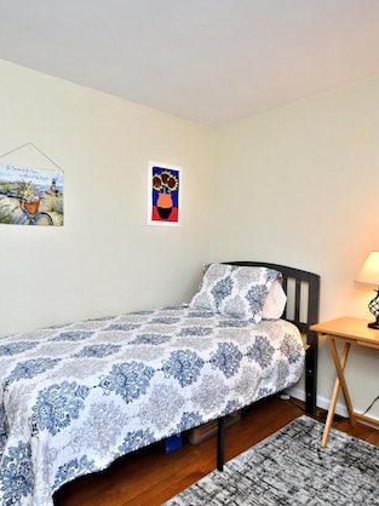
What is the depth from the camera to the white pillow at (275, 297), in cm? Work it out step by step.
Opposite edges: (278, 279), (267, 320)
True span across the view: about 32.4 cm
Span in the image = sqrt((278 - 267)^2 + (320 - 279)^2) = 42 px
Focal length: about 350 px
Distance = focal length * true span / span in the image = 350 * 32.4 / 42 = 270.0 cm
